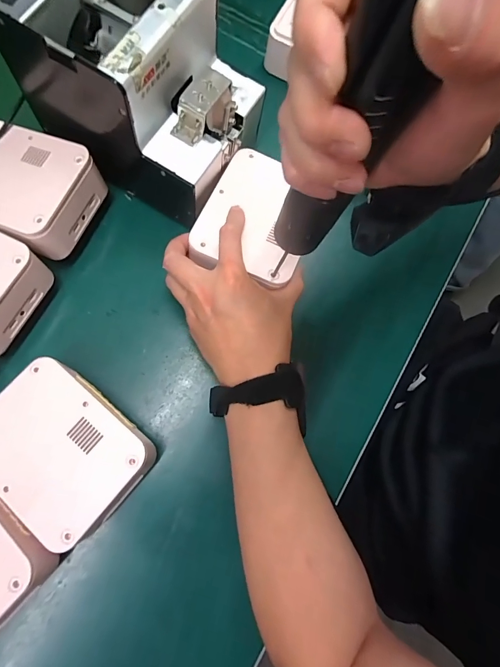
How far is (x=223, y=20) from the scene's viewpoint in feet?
1.48

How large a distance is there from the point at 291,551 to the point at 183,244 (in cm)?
25.9

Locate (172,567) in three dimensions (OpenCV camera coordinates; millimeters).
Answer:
(-75, 223, 336)

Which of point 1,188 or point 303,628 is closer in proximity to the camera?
point 303,628

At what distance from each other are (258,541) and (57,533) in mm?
146

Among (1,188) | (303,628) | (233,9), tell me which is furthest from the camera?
(233,9)

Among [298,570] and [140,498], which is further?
[140,498]

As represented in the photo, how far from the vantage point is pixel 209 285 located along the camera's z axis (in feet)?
0.95

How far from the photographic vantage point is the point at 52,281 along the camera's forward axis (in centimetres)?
33.5

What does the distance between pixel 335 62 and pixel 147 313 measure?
0.27 meters

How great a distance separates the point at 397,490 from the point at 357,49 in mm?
368

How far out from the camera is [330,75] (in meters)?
0.13

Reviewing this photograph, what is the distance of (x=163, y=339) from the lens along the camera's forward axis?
35.4 cm

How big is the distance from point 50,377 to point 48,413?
1.15 inches

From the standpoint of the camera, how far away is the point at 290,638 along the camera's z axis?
23.6 centimetres

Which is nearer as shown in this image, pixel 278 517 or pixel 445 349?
pixel 278 517

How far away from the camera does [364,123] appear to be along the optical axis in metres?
0.15

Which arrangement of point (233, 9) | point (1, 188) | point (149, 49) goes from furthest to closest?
point (233, 9), point (1, 188), point (149, 49)

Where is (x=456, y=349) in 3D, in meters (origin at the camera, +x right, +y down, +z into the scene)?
(0.267, 0.023, 0.492)

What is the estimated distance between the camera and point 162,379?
0.35 meters

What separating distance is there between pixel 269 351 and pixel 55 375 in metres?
0.18

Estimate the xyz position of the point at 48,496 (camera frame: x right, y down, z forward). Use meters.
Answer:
(-0.151, 0.123, 0.261)

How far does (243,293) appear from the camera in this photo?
284mm
